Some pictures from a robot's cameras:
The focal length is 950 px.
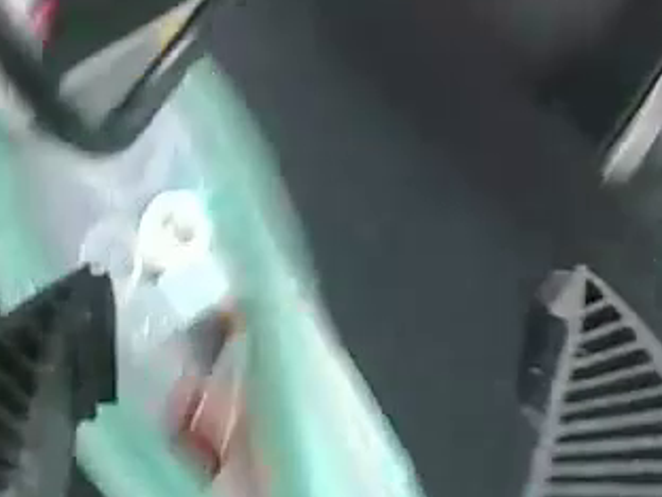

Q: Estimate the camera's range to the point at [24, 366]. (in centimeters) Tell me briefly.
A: It's about 11.0 centimeters away.
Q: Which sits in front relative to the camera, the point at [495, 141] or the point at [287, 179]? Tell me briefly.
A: It looks like the point at [287, 179] is nearer.
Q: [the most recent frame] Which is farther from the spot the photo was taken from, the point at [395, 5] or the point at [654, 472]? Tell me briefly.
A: The point at [395, 5], by depth.
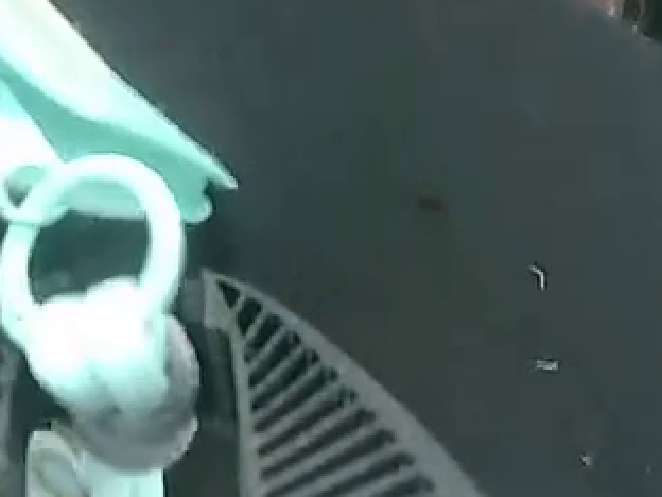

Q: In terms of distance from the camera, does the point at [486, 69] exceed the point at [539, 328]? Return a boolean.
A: true
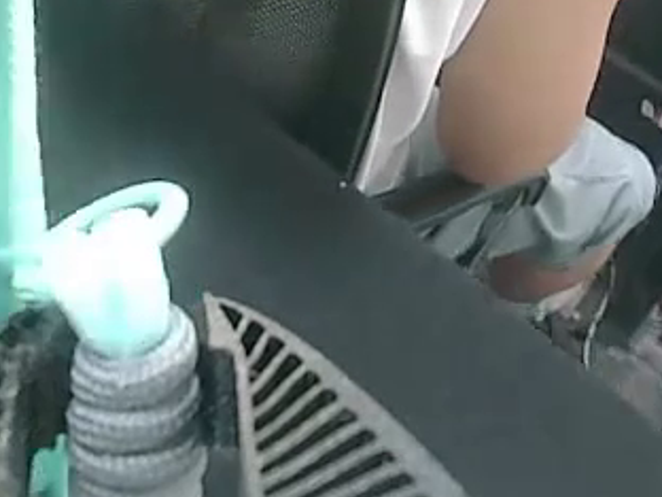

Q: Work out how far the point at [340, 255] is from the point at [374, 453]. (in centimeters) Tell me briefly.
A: Estimated: 34.5 centimeters.
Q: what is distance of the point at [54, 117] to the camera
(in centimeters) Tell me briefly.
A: The point at [54, 117] sits about 42.3 centimeters away.
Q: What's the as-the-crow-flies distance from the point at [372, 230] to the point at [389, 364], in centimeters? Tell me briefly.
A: Somewhere around 7.3 centimeters.
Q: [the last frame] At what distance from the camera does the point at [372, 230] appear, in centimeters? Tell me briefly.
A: Roughly 46.3 centimeters.
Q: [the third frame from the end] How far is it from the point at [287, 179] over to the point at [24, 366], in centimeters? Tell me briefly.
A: Estimated: 28.4 centimeters.
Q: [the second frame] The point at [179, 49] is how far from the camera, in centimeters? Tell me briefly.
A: I'd say 32.8 centimeters.
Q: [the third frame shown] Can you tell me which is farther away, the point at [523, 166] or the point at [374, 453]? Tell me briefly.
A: The point at [523, 166], I'd say.
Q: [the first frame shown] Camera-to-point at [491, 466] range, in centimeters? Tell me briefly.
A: I'd estimate 36.2 centimeters.
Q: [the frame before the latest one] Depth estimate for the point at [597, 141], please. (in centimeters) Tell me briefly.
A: Its depth is about 37.1 centimeters.
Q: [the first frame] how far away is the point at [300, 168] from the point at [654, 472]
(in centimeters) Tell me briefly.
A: 30.6 centimeters
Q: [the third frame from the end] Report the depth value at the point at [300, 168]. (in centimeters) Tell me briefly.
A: It's roughly 39.5 centimeters from the lens.
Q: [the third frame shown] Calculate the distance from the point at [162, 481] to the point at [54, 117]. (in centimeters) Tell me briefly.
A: Approximately 32.8 centimeters.
